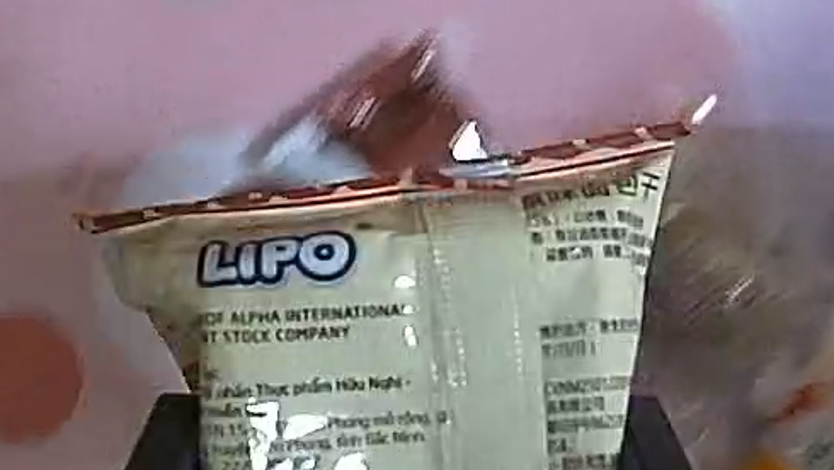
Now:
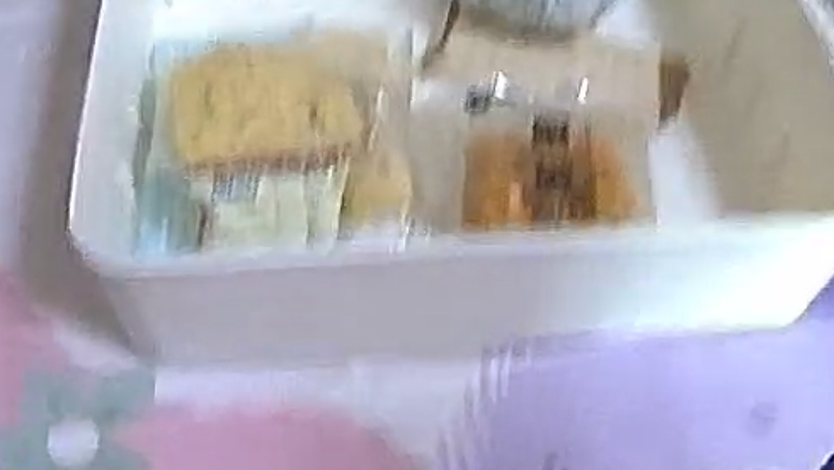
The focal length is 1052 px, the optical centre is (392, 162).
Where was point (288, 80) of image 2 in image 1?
out of view
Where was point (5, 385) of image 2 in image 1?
out of view
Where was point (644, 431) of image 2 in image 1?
out of view
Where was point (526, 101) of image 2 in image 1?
out of view
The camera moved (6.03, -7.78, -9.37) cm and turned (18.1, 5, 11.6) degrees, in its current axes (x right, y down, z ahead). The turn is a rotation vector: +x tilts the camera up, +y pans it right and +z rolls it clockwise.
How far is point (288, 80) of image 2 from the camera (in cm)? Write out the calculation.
Match in image 1: out of view, so can't triangulate
Depth ~ 45.0 cm
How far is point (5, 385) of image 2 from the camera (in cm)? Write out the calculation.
Match in image 1: out of view, so can't triangulate
Depth ~ 41.0 cm
